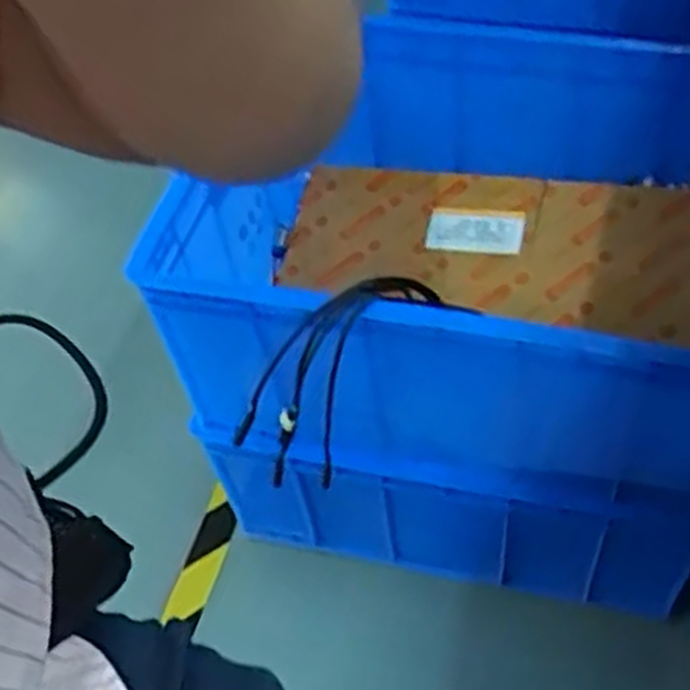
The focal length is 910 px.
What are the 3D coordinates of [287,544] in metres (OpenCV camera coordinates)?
(-0.068, 0.238, 1.086)

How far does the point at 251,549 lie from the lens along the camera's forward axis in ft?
3.560

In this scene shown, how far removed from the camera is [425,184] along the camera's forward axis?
100.7 centimetres

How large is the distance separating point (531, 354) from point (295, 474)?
318 mm

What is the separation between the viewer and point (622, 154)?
106.8cm

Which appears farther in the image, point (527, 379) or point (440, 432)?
point (440, 432)

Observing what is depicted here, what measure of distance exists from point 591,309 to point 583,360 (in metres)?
0.229

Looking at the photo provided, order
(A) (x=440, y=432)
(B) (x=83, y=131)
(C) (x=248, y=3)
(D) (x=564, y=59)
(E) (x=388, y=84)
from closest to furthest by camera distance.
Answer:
(C) (x=248, y=3)
(B) (x=83, y=131)
(A) (x=440, y=432)
(D) (x=564, y=59)
(E) (x=388, y=84)

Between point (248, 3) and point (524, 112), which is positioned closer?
point (248, 3)

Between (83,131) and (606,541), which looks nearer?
(83,131)

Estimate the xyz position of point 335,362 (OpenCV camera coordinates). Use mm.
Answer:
(-7, 15, 774)

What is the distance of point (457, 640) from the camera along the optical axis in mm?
1021

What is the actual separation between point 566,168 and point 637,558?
0.489 metres

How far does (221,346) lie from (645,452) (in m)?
0.378

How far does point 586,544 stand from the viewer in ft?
2.936

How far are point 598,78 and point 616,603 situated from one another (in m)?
0.561

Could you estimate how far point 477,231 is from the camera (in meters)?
0.962

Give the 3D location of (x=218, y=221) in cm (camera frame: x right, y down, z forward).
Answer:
(-11.9, -11.7, 88.5)

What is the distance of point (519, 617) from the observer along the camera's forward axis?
99.1cm

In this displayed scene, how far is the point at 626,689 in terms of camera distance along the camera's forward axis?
3.024 feet

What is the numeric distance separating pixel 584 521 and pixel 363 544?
0.268 meters

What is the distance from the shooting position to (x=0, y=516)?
0.309m

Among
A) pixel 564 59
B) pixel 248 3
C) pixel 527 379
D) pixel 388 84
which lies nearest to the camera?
pixel 248 3
